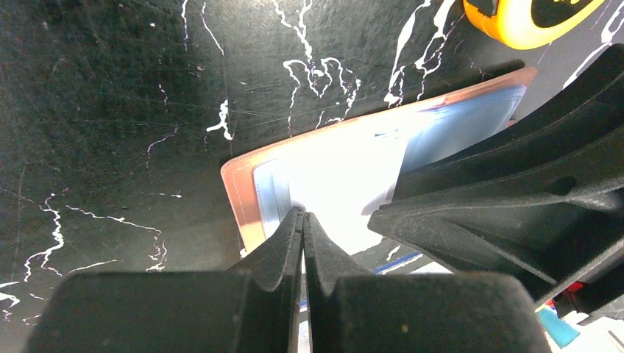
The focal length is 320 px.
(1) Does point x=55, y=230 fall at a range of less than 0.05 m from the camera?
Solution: No
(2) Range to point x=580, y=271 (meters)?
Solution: 0.119 m
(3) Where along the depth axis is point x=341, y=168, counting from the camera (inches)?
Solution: 5.6 in
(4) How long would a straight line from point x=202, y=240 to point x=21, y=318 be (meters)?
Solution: 0.079 m
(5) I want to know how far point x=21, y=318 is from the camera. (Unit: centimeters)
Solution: 13.3 cm
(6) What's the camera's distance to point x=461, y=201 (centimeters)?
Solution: 13.2 cm
